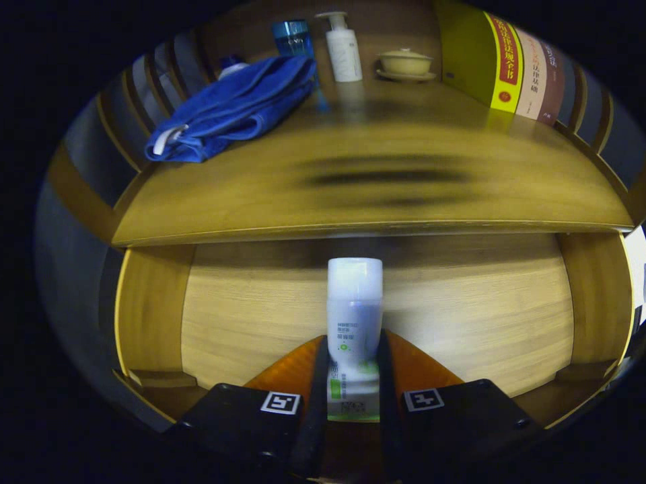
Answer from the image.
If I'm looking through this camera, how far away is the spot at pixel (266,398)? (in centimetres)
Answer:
Around 5.7 cm.
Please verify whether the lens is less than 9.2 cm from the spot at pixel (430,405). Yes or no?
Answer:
yes
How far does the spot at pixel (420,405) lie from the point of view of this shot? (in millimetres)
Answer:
It's roughly 46 mm from the lens.
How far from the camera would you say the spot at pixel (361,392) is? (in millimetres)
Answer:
Roughly 84 mm.
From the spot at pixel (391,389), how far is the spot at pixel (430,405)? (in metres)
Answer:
I get 0.021 m.
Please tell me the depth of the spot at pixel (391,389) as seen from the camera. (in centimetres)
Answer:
I'd estimate 6.4 cm.
